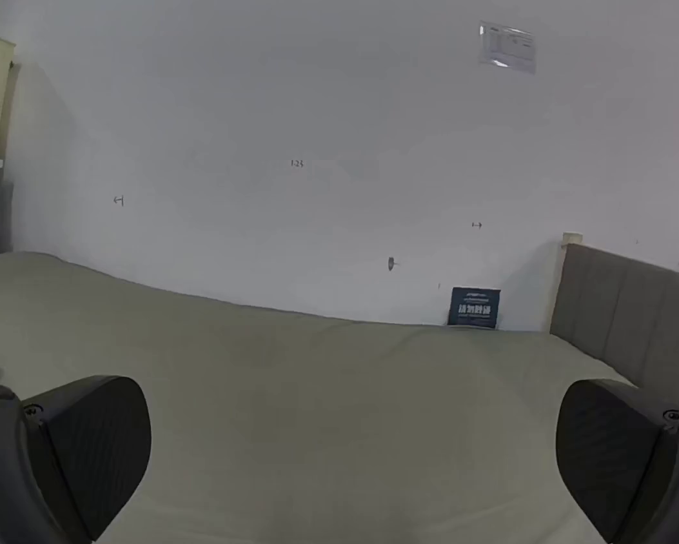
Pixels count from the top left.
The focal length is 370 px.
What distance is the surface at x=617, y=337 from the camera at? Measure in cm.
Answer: It's roughly 74.0 cm from the lens.
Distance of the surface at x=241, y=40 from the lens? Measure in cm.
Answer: Approximately 100.2 cm.
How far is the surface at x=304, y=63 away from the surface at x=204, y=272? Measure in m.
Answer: Best guess: 0.752 m.
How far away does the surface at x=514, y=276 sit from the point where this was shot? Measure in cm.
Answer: I'd say 115.3 cm.
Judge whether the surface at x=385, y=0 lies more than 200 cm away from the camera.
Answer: No
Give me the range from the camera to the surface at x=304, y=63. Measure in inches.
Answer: Its depth is about 40.1 in.
